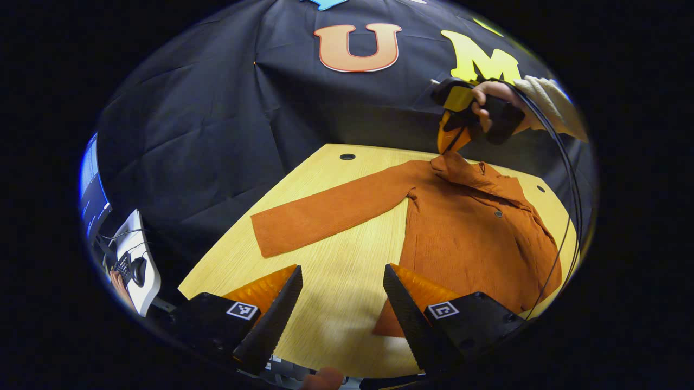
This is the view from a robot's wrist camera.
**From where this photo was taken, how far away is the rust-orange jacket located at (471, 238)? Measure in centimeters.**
I'd estimate 24.5 centimeters.

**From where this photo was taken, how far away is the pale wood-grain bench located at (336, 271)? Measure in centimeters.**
I'd estimate 22.8 centimeters.

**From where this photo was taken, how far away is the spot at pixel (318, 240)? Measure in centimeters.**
I'd estimate 28.0 centimeters.

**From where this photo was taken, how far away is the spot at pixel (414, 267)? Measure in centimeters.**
I'd estimate 21.5 centimeters.

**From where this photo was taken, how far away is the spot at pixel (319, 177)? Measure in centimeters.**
I'd estimate 46.6 centimeters.

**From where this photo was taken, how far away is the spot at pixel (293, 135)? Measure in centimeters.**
I'd estimate 67.2 centimeters.

